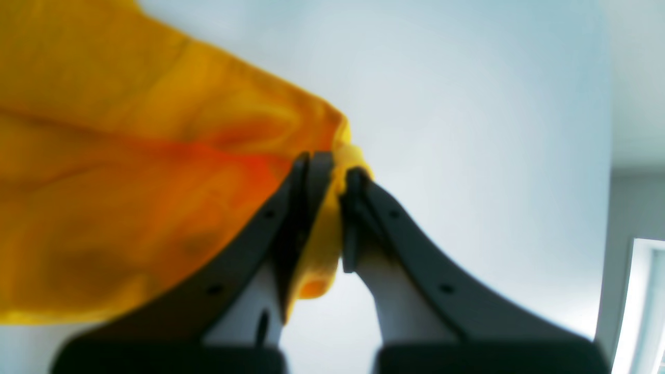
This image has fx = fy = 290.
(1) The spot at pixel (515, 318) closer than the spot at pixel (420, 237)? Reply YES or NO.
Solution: YES
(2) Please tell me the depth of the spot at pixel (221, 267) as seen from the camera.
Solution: about 6.5 cm
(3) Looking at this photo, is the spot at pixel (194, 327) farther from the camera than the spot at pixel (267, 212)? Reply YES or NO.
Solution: NO
